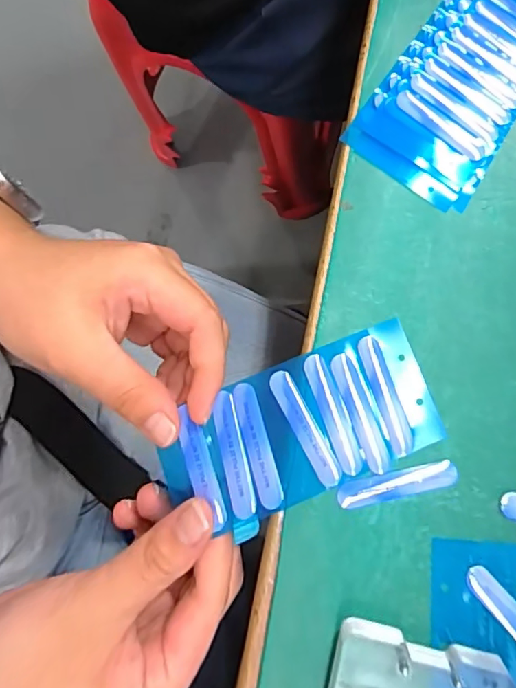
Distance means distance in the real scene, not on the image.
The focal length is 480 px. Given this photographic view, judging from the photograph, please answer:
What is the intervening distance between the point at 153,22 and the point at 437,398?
0.46 metres

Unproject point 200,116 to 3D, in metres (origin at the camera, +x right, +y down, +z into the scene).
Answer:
(-0.124, -0.505, 0.994)

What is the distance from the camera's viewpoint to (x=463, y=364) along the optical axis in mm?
215

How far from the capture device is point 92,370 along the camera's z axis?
22.3cm

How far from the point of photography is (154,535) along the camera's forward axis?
0.23 metres

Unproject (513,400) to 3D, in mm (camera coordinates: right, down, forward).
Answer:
(115, 22, 213)

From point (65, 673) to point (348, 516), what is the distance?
0.361ft

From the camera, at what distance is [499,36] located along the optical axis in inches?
7.97

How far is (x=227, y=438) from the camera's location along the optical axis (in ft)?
0.76

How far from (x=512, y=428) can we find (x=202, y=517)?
0.439ft

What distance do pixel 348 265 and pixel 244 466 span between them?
97 mm

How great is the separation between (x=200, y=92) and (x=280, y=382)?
938 mm

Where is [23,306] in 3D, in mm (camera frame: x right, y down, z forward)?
(-97, -22, 227)

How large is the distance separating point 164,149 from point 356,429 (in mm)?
897

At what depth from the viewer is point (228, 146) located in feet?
3.28

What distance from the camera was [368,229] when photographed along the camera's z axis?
218 millimetres

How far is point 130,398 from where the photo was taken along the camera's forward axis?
223 millimetres

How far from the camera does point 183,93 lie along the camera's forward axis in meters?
0.97
